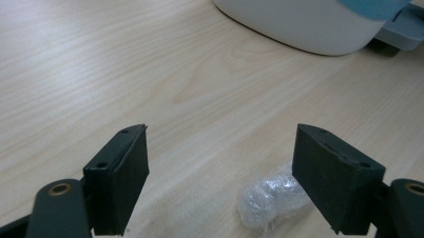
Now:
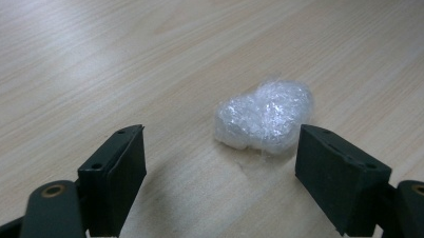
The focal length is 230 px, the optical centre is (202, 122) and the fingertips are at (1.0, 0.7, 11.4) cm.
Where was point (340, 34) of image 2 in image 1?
[353, 118]
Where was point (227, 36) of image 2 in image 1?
[247, 112]
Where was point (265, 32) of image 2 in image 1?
[283, 109]
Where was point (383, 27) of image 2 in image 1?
[391, 114]
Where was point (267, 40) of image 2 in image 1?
[286, 120]
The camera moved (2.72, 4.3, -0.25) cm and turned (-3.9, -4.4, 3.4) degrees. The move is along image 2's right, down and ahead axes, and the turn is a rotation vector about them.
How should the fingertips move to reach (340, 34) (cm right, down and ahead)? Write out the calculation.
In image 1: (353, 118)
Lens distortion: small
Corrected for the turn = (353, 118) rotated by (3.9, 4.4, -3.4) degrees = (379, 92)
Shift in y = 92 - 34 = 58 px
Pixels from centre = 92 - 122 = -30 px
Depth = (focal length * move down - pixels from centre * move ahead) / shift = (230 * 4.3 - (-30) * (-0.25)) / 58 = (989 - 7.5) / 58 = 981.5 / 58 = 16.9 cm
Right of the camera = (x - centre x) * depth / focal length = (340 - 202) * 16.9 / 230 = 10.1 cm
Down from the camera = (y - centre y) * depth / focal length = (34 - 122) * 16.9 / 230 = -6.5 cm
Offset = (right, down, depth) - fingertips = (10.1, -6.5, 16.9) - (1.0, 0.7, 11.4) = (9.1, -7.2, 5.5) cm
Between the fingers? no
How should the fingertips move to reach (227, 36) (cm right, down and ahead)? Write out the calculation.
In image 1: (247, 112)
Lens distortion: small
Corrected for the turn = (247, 112) rotated by (3.9, 4.4, -3.4) degrees = (265, 93)
Shift in y = 93 - 36 = 57 px
Pixels from centre = 93 - 122 = -29 px
Depth = (focal length * move down - pixels from centre * move ahead) / shift = (230 * 4.3 - (-29) * (-0.25)) / 57 = (989 - 7.25) / 57 = 981.75 / 57 = 17.2 cm
Right of the camera = (x - centre x) * depth / focal length = (227 - 202) * 17.2 / 230 = 1.9 cm
Down from the camera = (y - centre y) * depth / focal length = (36 - 122) * 17.2 / 230 = -6.4 cm
Offset = (right, down, depth) - fingertips = (1.9, -6.4, 17.2) - (1.0, 0.7, 11.4) = (0.9, -7.1, 5.8) cm
Between the fingers? no
